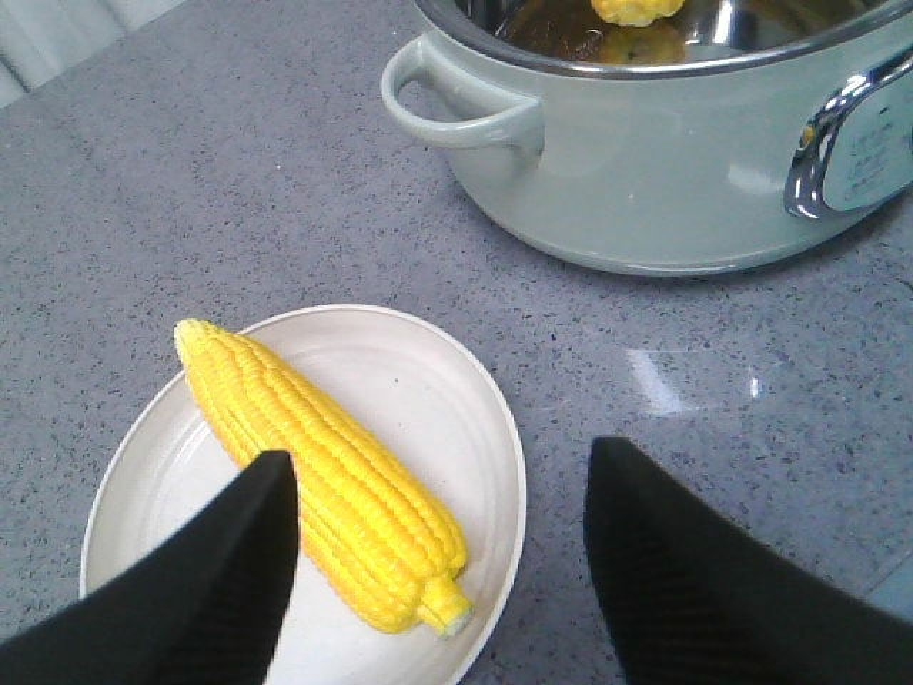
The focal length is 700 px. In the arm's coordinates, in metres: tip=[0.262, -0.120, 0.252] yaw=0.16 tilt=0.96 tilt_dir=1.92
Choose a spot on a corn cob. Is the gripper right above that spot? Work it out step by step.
Corn cob: at (388, 545)
Where the gripper would land: (549, 639)
Error right in the picture ≈ -0.053 m
Error up in the picture ≈ 0.028 m
Picture right, in the arm's axes = (cos(yaw), sin(yaw)) = (cos(0.16), sin(0.16)) = (0.987, 0.159)
Picture up, in the arm's axes = (-sin(yaw), cos(yaw)) = (-0.159, 0.987)
Move = error right × picture right + error up × picture up = -0.053 × (0.987, 0.159) + 0.028 × (-0.159, 0.987) = (-0.057, 0.019) m
Target = tip + move = (0.262, -0.120) + (-0.057, 0.019) = (0.205, -0.101) m
Length of the move = √((-0.057)² + 0.019²) = 0.060 m
Lined up (within 0.02 m)? 0.060 ≥ 0.02, so no
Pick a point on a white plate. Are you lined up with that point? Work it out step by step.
White plate: at (394, 370)
Where the gripper would land: (549, 639)
Error right in the picture ≈ -0.065 m
Error up in the picture ≈ 0.121 m
Picture right, in the arm's axes = (cos(yaw), sin(yaw)) = (cos(0.16), sin(0.16)) = (0.987, 0.159)
Picture up, in the arm's axes = (-sin(yaw), cos(yaw)) = (-0.159, 0.987)
Move = error right × picture right + error up × picture up = -0.065 × (0.987, 0.159) + 0.121 × (-0.159, 0.987) = (-0.083, 0.109) m
Target = tip + move = (0.262, -0.120) + (-0.083, 0.109) = (0.179, -0.011) m
Length of the move = √((-0.083)² + 0.109²) = 0.137 m
Lined up (within 0.02 m)? 0.137 ≥ 0.02, so no
